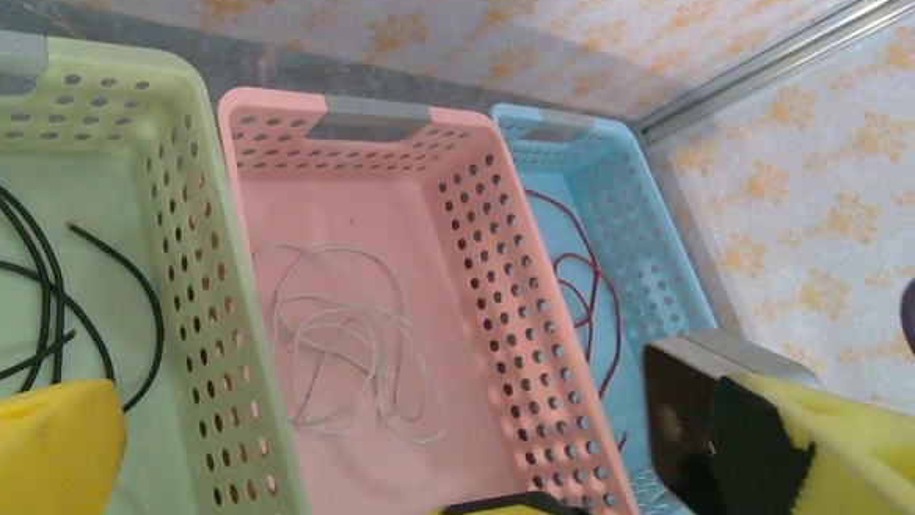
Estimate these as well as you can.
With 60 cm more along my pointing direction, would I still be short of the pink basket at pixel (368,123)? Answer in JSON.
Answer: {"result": false}
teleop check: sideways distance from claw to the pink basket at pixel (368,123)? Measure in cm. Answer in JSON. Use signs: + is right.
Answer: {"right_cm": -2.7}
